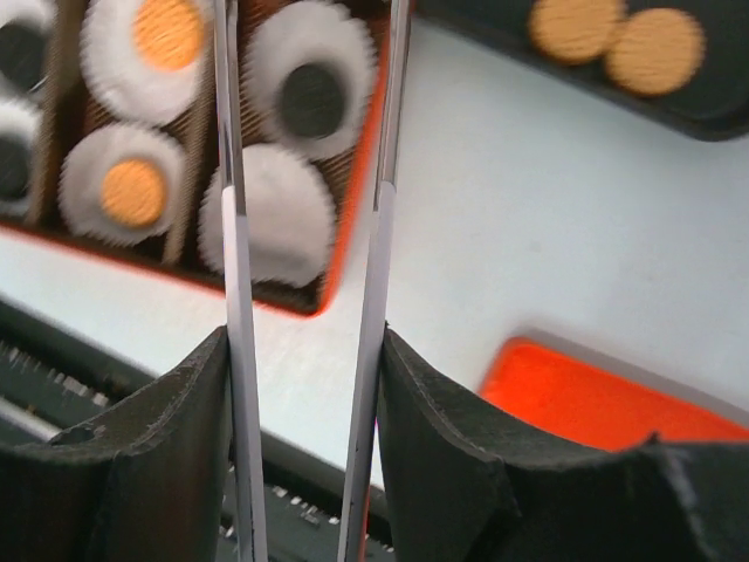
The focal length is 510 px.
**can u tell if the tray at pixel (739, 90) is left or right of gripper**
Right

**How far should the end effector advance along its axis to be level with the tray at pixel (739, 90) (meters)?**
0.193 m

